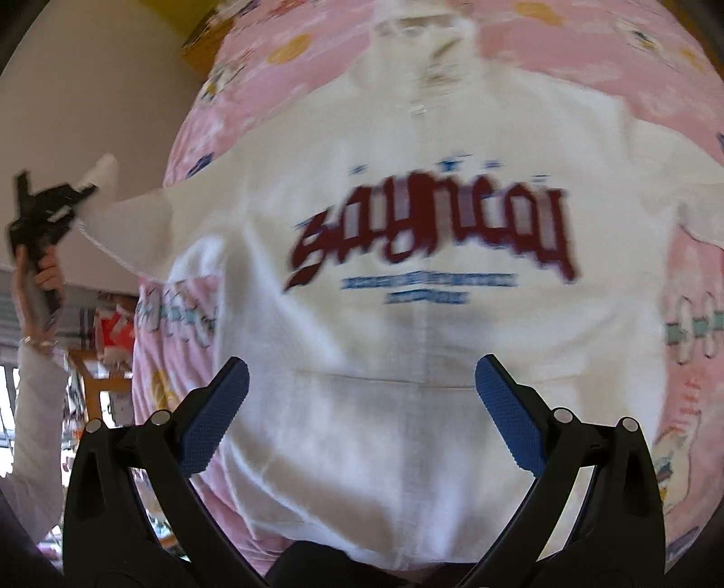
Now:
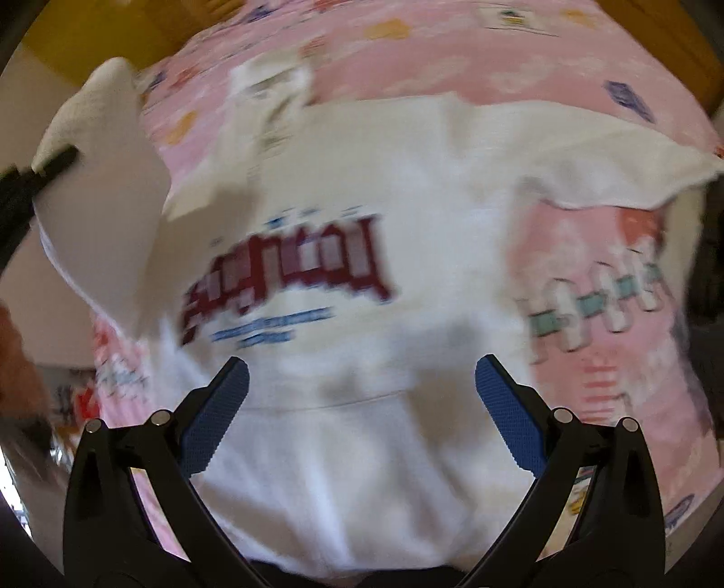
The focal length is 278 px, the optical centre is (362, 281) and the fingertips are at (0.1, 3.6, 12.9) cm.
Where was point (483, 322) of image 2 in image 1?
[645, 322]
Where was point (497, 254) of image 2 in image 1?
[661, 262]
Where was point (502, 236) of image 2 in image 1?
[661, 247]
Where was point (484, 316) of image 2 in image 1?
[647, 316]
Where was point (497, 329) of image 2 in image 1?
[651, 330]
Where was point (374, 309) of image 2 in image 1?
[559, 286]
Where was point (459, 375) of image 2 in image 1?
[621, 369]
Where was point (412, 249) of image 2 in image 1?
[596, 236]
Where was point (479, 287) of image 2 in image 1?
[649, 288]
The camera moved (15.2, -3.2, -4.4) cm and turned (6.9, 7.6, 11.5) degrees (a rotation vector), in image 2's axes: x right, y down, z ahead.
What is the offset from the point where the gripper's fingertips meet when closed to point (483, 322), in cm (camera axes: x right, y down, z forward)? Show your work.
Same point in image 1: (645, 322)
Lens distortion: too large to triangulate
Depth by eye ≈ 25.1 cm
Right of the camera ≈ 11.8 cm
Down from the camera ≈ 4.1 cm
Offset = (right, down, depth) - fingertips = (11.8, 4.1, 25.1) - (0.1, 3.6, 12.9) = (11.7, 0.5, 12.2) cm
If I closed now, would that point be between the fingertips? no
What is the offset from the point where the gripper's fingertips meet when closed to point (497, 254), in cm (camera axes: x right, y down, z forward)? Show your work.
Same point in image 1: (661, 262)
Lens distortion: too large to triangulate
Depth by eye ≈ 25.8 cm
Right of the camera ≈ 13.6 cm
Down from the camera ≈ -2.7 cm
Offset = (right, down, depth) - fingertips = (13.6, -2.7, 25.8) - (0.1, 3.6, 12.9) = (13.5, -6.3, 12.9) cm
If I closed now, would that point be between the fingertips? no
